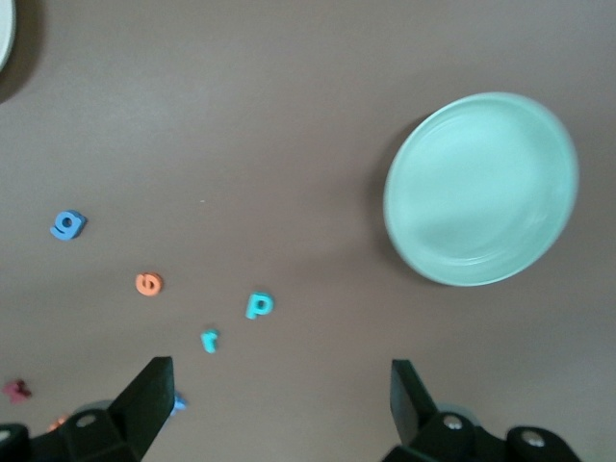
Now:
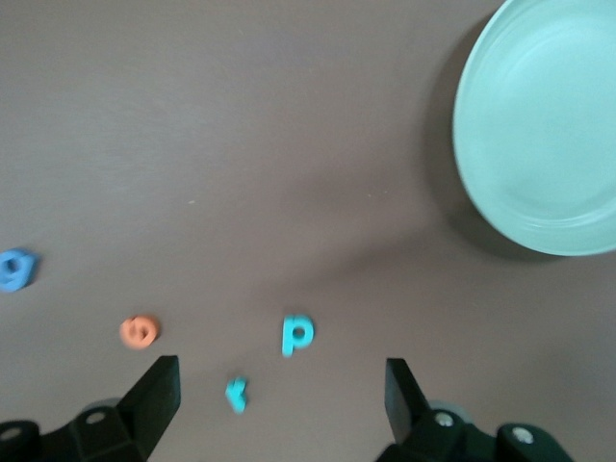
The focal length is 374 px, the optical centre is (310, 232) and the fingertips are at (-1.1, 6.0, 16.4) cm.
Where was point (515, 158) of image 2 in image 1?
[428, 213]
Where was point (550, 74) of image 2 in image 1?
[458, 161]
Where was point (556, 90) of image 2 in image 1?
[461, 173]
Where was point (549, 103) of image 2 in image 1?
[455, 180]
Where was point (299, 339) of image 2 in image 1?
[260, 309]
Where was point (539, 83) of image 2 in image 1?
[450, 166]
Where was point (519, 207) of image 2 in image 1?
[426, 246]
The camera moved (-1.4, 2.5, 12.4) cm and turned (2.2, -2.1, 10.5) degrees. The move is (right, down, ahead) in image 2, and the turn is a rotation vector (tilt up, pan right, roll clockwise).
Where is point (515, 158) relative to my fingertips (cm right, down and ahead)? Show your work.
Match in image 1: (428, 213)
Lens distortion: small
Corrected for the turn = (428, 213) rotated by (-2.2, 2.1, -10.5) degrees = (439, 205)
Disparity in x = 439 - 515 = -76 px
Pixels from centre = 439 - 310 = 129 px
Depth = (focal length * move right - pixels from centre * move ahead) / disparity = (374 * (-1.4) - 129 * 12.4) / (-76) = (-523.6 - 1599.6) / (-76) = -2123.2 / (-76) = 27.9 cm
Right of the camera: about 15.5 cm
Down from the camera: about -5.6 cm
Offset = (right, down, depth) - fingertips = (15.5, -5.6, 27.9) - (-1.1, 6.0, 16.4) = (16.6, -11.6, 11.5) cm
Between the fingers? no
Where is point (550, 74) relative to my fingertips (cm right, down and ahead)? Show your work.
Match in image 1: (458, 161)
Lens distortion: small
Corrected for the turn = (458, 161) rotated by (-2.2, 2.1, -10.5) degrees = (458, 148)
Disparity in x = 458 - 550 = -92 px
Pixels from centre = 458 - 310 = 148 px
Depth = (focal length * move right - pixels from centre * move ahead) / disparity = (374 * (-1.4) - 148 * 12.4) / (-92) = (-523.6 - 1835.2) / (-92) = -2358.8 / (-92) = 25.6 cm
Right of the camera: about 16.6 cm
Down from the camera: about -11.0 cm
Offset = (right, down, depth) - fingertips = (16.6, -11.0, 25.6) - (-1.1, 6.0, 16.4) = (17.7, -17.0, 9.2) cm
Between the fingers? no
